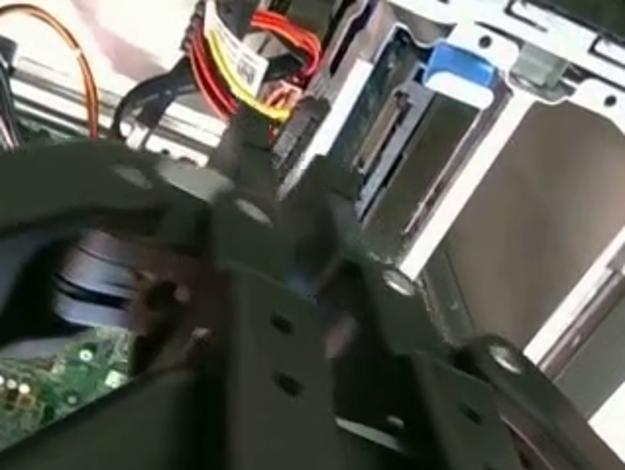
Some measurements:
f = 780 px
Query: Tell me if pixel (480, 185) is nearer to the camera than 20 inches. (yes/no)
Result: Yes.
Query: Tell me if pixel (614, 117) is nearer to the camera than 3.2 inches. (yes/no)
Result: No.
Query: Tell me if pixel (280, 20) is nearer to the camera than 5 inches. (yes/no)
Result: No.
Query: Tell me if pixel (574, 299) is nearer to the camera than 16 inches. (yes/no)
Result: Yes.
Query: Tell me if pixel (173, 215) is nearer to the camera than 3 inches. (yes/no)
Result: No.
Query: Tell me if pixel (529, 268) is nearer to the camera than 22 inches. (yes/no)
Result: Yes.
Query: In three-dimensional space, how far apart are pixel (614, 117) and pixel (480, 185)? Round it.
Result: ~6 inches.
